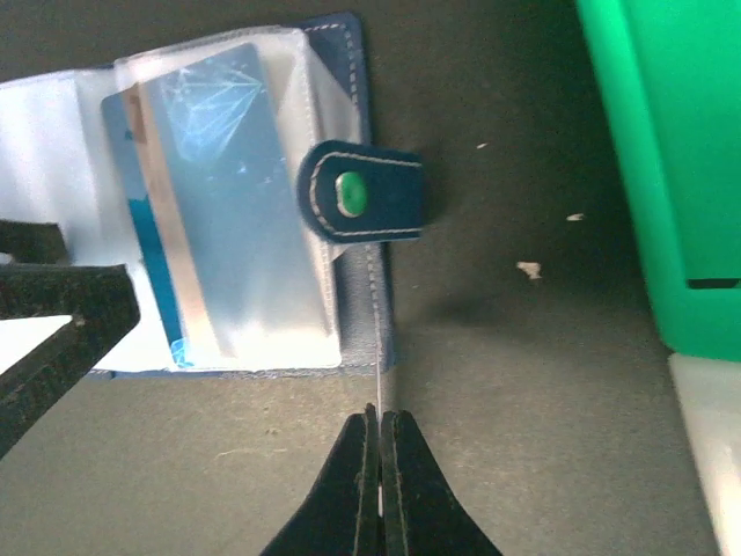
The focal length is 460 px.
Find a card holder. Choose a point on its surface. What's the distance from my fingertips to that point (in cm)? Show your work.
Where the fingertips would meet: at (379, 437), depth ≈ 9.6 cm
Card holder: at (313, 60), depth ≈ 12.3 cm
Forward = object depth - fingertip depth = 12.3 - 9.6 = 2.7 cm
Right of the fingertips ≈ -1.7 cm
Down from the fingertips ≈ -9.3 cm
Total distance = √(forward² + right² + down²) = √(2.7² + (-1.7)² + (-9.3)²) = 9.8 cm
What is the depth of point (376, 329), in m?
0.140
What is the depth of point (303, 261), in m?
0.130
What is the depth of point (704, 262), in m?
0.085
